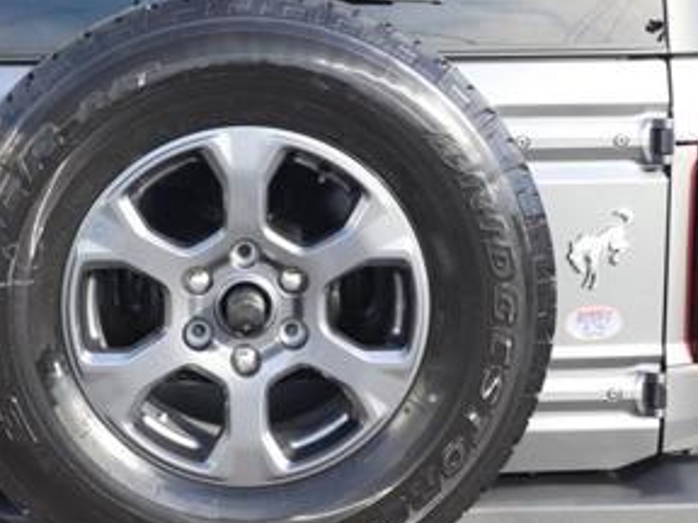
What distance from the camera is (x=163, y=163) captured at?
212cm

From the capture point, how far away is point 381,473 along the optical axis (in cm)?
217

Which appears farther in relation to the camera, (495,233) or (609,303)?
(609,303)

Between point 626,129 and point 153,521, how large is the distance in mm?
1111

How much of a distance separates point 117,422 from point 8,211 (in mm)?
396

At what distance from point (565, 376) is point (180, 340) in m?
0.79

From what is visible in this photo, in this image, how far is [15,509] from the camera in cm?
236

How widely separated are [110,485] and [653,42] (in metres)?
1.29

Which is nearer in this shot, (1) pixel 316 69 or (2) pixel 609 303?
(1) pixel 316 69

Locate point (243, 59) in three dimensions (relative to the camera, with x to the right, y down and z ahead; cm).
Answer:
(-17, -32, 205)

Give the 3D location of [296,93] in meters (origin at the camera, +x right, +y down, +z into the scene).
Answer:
(-0.08, -0.27, 2.08)

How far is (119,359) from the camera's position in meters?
2.15

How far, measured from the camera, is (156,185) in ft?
7.39

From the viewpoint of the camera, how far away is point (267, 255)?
212 cm

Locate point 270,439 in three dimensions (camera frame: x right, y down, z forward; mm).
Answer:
(-131, 293, 2177)

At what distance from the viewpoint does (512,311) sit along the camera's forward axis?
2155mm

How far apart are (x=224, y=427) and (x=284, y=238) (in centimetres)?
33

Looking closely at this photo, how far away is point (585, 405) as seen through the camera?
8.35 feet

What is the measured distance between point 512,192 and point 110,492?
81 centimetres

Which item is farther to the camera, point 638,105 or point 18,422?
point 638,105

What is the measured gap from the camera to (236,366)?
84.7 inches
